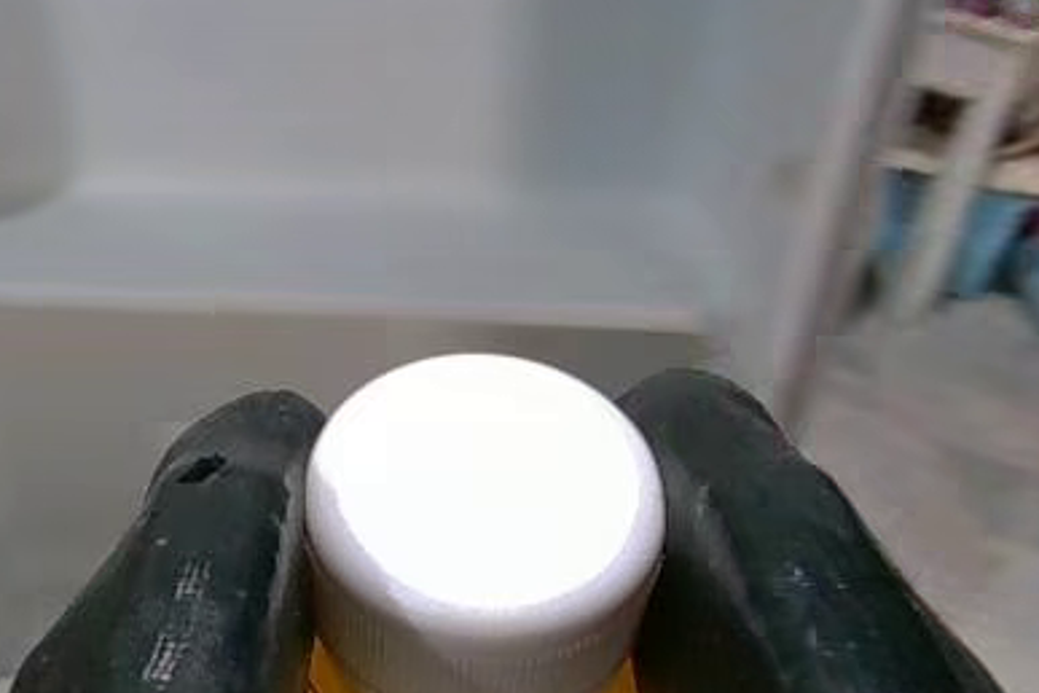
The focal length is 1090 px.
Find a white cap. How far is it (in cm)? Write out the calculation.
Location: (484, 492)
Opposite edges: (315, 553), (659, 553)
Size in pixels = 659 - 315 = 344 px
True size ≈ 2.4 cm
Distance = focal length × true size / size in pixels = 1090 × 2.4 / 344 = 7.6 cm
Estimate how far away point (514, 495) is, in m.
0.078
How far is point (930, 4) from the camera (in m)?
0.271
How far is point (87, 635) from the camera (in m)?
0.064
